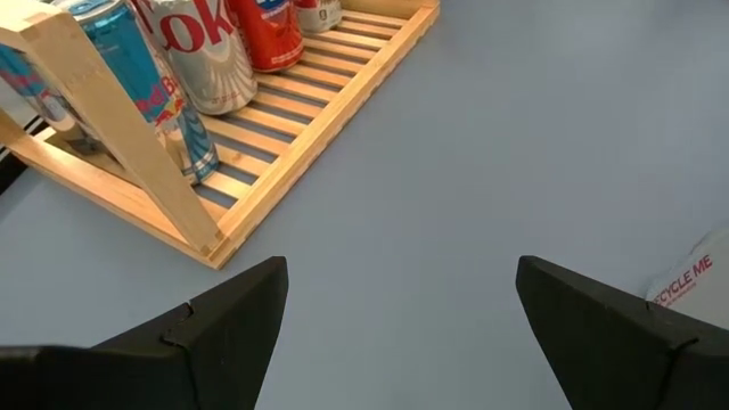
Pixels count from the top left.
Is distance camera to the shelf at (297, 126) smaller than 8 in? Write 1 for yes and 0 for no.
0
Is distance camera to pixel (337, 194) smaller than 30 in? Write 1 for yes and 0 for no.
1
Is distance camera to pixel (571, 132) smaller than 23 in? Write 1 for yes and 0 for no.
1
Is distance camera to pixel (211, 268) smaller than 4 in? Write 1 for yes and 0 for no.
0
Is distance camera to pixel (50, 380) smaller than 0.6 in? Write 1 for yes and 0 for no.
0
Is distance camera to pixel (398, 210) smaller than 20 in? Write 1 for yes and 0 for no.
1
